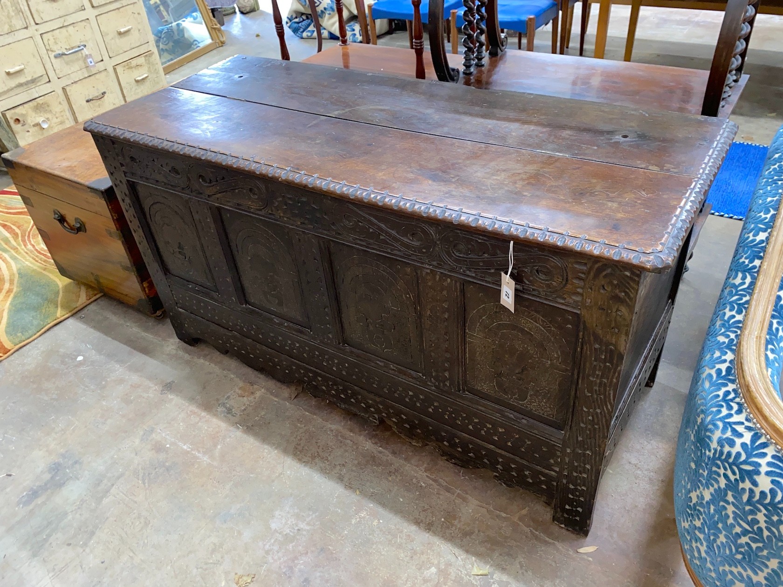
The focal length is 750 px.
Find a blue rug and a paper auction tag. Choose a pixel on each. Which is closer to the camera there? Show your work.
Blue rug: pixel (737, 180), depth: about 268.8 cm
Paper auction tag: pixel (507, 282), depth: about 134.3 cm
Comparison: 134.3 < 268.8
Answer: paper auction tag
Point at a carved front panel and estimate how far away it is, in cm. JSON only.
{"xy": [520, 352], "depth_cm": 145.1}
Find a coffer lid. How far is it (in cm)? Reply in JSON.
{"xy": [447, 150], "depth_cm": 151.8}
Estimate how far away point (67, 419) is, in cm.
195.4
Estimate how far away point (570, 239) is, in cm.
123.4
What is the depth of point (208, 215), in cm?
175.0
